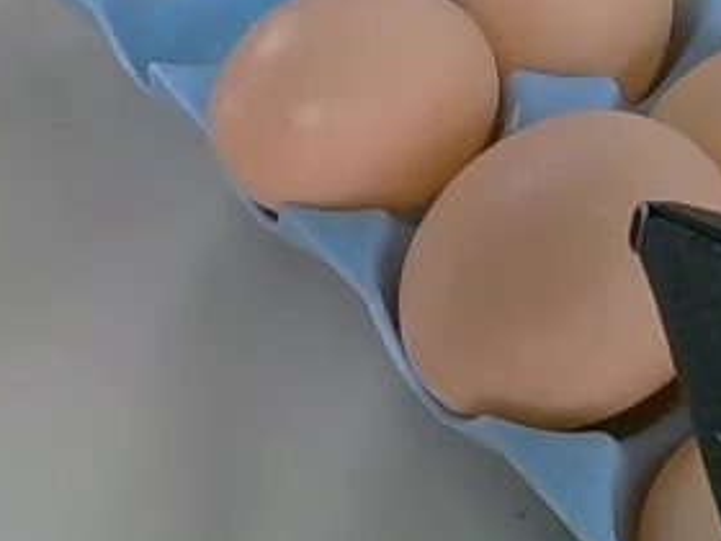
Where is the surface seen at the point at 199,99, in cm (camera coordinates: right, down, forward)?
(-2.7, -2.9, 16.9)

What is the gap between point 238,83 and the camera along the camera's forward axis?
6.16 inches

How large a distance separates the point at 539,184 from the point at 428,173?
0.03m

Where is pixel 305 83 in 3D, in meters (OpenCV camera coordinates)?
(-0.008, -0.028, 0.151)

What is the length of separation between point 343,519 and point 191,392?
3.6cm

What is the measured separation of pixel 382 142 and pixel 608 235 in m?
0.04

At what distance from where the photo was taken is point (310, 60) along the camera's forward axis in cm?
15.2

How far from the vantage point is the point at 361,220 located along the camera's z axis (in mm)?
149

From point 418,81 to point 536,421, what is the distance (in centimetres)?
5.2

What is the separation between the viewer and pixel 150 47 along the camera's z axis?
0.19 m

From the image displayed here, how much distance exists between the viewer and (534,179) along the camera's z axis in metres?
0.14

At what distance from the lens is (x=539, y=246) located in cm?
13.3

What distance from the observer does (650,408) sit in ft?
0.46

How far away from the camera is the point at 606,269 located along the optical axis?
0.13 m

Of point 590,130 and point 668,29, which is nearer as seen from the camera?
point 590,130

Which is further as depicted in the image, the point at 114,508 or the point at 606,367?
the point at 114,508

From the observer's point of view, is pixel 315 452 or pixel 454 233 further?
pixel 315 452

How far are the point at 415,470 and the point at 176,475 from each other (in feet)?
0.13

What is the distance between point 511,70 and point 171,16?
0.07m

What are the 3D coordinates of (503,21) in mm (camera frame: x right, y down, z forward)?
(23, -41, 169)

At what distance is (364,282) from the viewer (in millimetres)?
146
